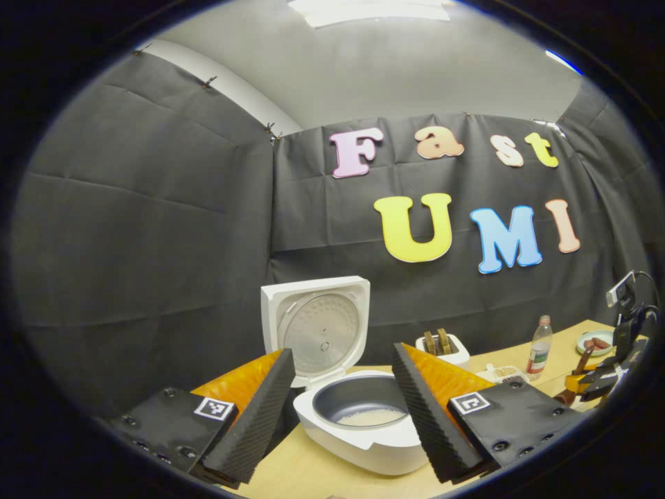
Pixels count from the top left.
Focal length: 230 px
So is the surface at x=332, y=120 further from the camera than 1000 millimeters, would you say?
Yes.

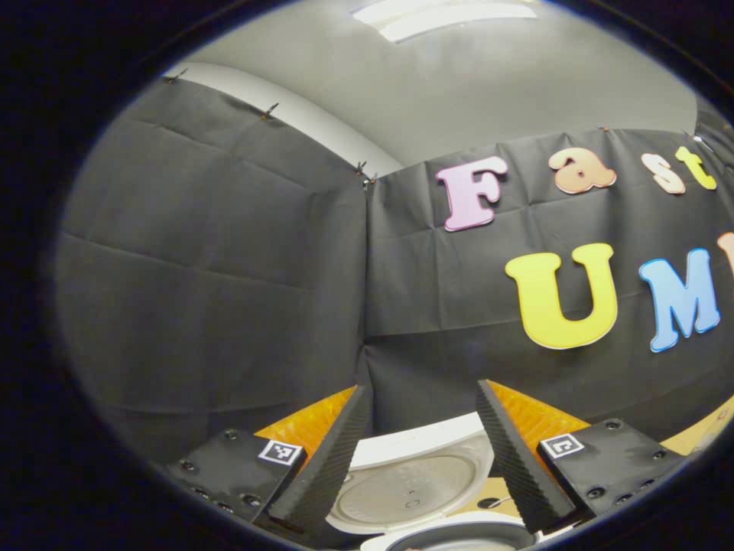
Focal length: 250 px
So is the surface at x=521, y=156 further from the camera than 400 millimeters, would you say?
Yes.

